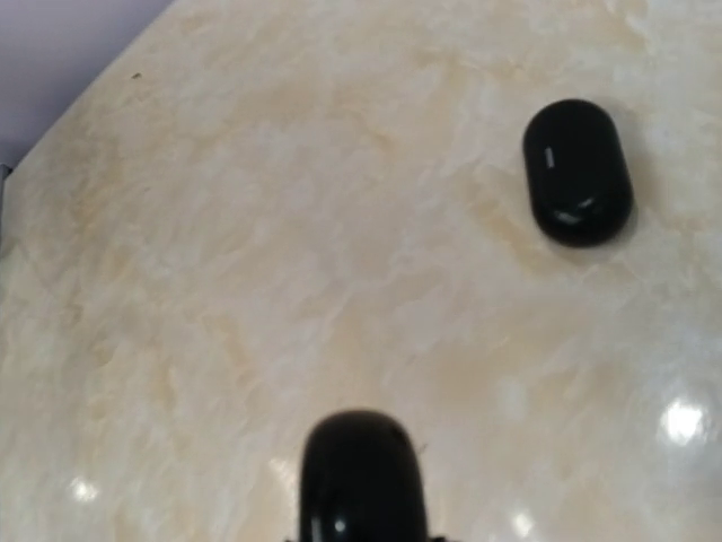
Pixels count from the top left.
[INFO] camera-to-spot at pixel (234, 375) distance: 11.1 inches
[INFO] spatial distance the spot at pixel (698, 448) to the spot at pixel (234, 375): 8.2 inches
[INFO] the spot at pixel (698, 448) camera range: 6.4 inches
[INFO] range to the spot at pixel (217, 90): 16.7 inches
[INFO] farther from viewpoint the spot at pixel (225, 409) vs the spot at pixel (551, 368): the spot at pixel (225, 409)
